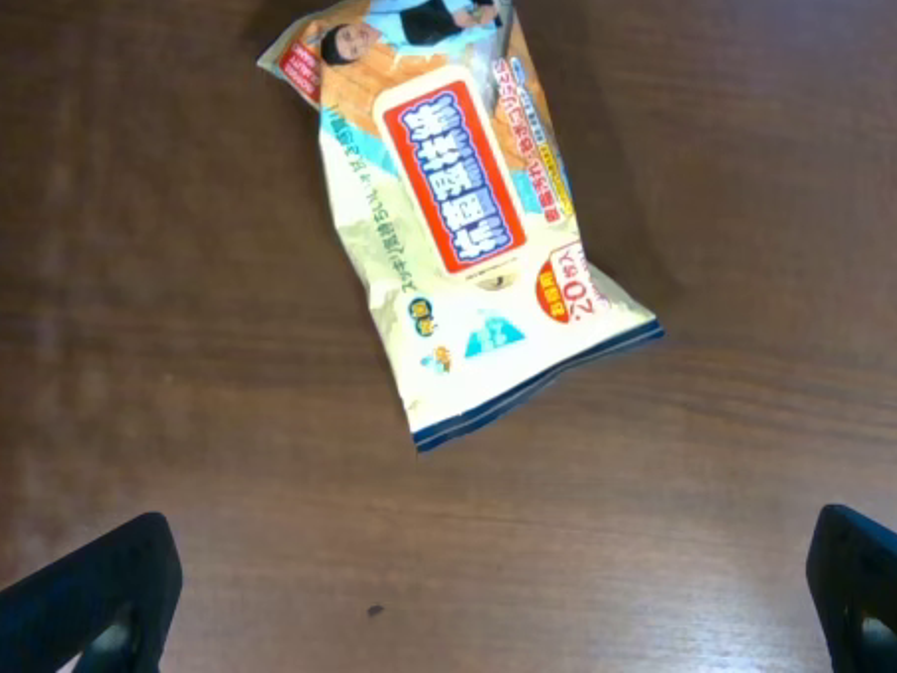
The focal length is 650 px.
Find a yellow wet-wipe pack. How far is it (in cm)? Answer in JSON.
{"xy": [494, 307], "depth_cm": 31.9}
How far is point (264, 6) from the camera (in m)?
0.338
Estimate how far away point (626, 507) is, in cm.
35.2
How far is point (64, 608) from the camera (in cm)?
7.0
